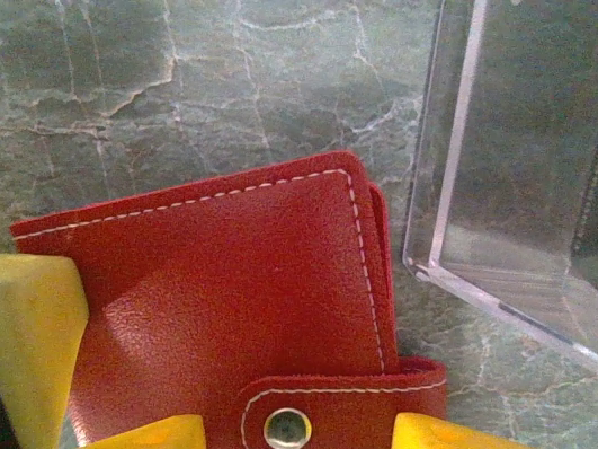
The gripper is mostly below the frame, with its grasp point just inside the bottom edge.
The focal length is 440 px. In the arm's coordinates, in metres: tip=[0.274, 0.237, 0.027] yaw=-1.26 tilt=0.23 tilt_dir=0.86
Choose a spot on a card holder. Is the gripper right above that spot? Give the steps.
Card holder: at (224, 282)
Spot straight below the gripper: (299, 433)
Error right in the image ≈ -0.015 m
Error up in the image ≈ 0.032 m
Image right, in the arm's axes = (cos(yaw), sin(yaw)) = (cos(-1.26), sin(-1.26)) = (0.306, -0.952)
Image up, in the arm's axes = (-sin(yaw), cos(yaw)) = (0.952, 0.306)
Move = error right * image right + error up * image up = -0.015 * (0.306, -0.952) + 0.032 * (0.952, 0.306) = (0.026, 0.024) m
Target = tip + move = (0.274, 0.237) + (0.026, 0.024) = (0.300, 0.261) m
Distance to move = sqrt(0.026^2 + 0.024^2) = 0.035 m
Lined up (within 0.02 m)? 0.035 >= 0.02, so no
